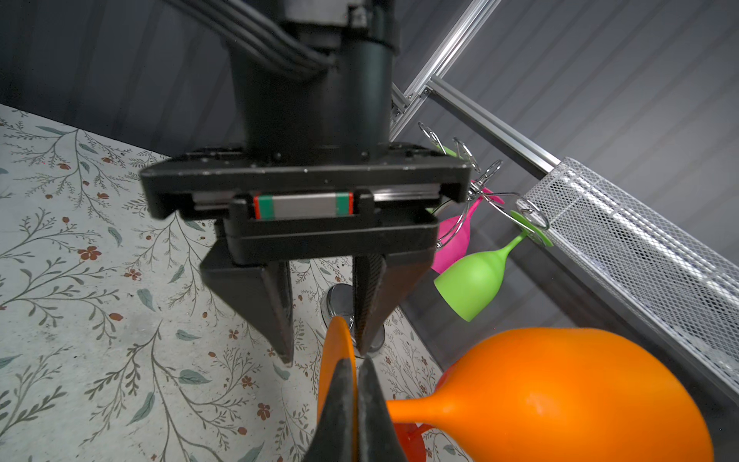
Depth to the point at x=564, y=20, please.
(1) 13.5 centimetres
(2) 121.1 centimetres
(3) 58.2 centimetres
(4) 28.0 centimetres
(3) 58.2 centimetres
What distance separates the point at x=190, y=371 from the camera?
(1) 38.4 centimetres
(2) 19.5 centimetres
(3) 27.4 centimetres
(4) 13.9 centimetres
(3) 27.4 centimetres
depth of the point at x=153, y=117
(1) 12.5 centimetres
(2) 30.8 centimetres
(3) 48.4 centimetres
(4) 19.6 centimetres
(3) 48.4 centimetres
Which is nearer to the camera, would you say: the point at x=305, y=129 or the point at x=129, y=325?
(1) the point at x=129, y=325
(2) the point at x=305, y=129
(2) the point at x=305, y=129
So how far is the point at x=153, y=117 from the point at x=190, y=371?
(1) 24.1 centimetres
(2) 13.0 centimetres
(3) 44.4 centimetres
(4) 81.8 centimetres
(3) 44.4 centimetres
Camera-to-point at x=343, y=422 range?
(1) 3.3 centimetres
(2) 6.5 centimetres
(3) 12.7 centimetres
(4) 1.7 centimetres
(2) 6.5 centimetres
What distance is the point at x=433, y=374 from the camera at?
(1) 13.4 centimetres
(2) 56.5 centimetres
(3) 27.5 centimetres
(2) 56.5 centimetres
